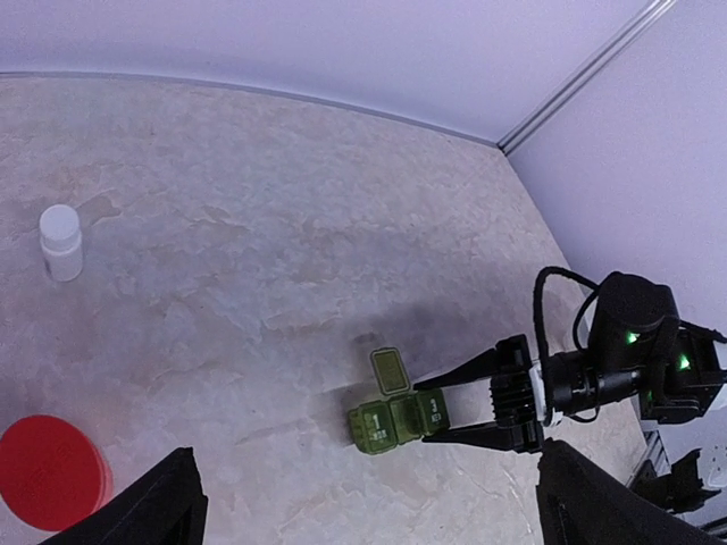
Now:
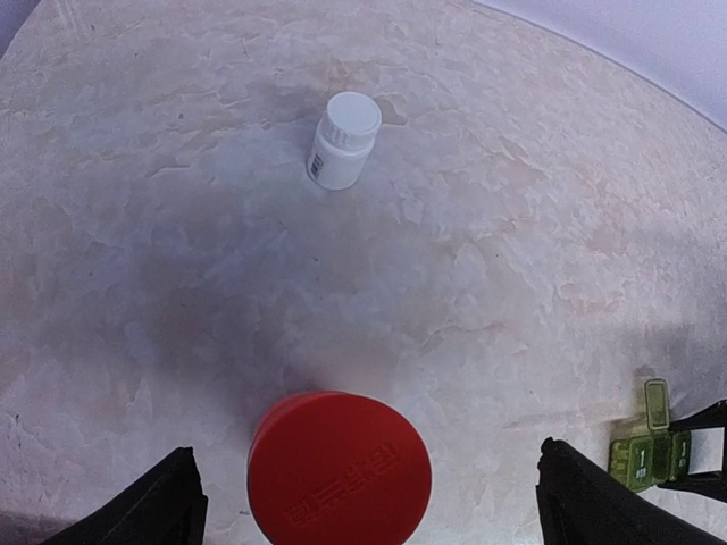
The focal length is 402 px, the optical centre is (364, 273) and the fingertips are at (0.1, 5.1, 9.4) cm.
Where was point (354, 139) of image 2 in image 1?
[60, 242]
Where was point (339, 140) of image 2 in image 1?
[51, 245]
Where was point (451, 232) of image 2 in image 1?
[160, 296]
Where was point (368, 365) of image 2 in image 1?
[109, 412]
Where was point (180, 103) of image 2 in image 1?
out of view
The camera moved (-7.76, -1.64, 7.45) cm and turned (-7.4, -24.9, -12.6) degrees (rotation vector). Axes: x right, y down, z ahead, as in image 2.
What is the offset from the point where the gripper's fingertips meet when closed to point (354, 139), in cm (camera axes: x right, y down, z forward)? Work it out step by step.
Match in image 1: (60, 242)
Lens distortion: too large to triangulate
Depth ≈ 19.4 cm
Right of the camera ≈ -0.5 cm
Down from the camera ≈ -6.7 cm
Offset = (right, down, depth) - fingertips = (-0.5, -6.7, 19.4) - (0.1, 5.1, 9.4) = (-0.6, -11.8, 10.0) cm
If I closed now, would that point be between the fingertips? no
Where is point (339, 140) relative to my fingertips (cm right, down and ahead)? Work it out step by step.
Match in image 1: (51, 245)
Lens distortion: too large to triangulate
Depth ≈ 19.7 cm
Right of the camera ≈ -1.3 cm
Down from the camera ≈ -6.8 cm
Offset = (right, down, depth) - fingertips = (-1.3, -6.8, 19.7) - (0.1, 5.1, 9.4) = (-1.4, -11.9, 10.3) cm
If I closed now, would that point be between the fingertips? no
